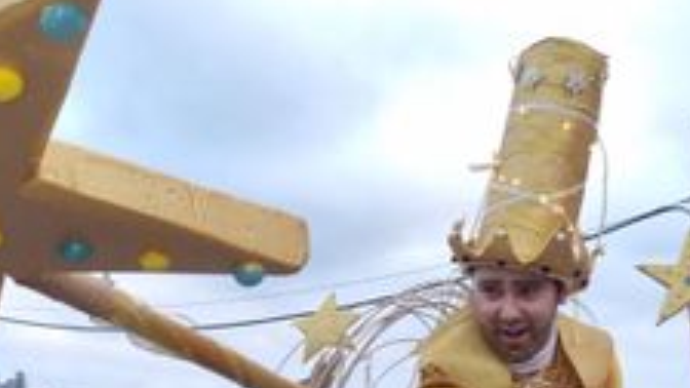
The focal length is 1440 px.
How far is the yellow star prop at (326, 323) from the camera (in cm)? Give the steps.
Edges: (301, 358), (357, 314)
True size ~ 21.5 cm
Size in the image = sqrt((357 - 301)**2 + (358 - 314)**2) = 71 px
Distance from the camera = focal length * true size / size in the image = 1440 * 21.5 / 71 = 436.1 cm
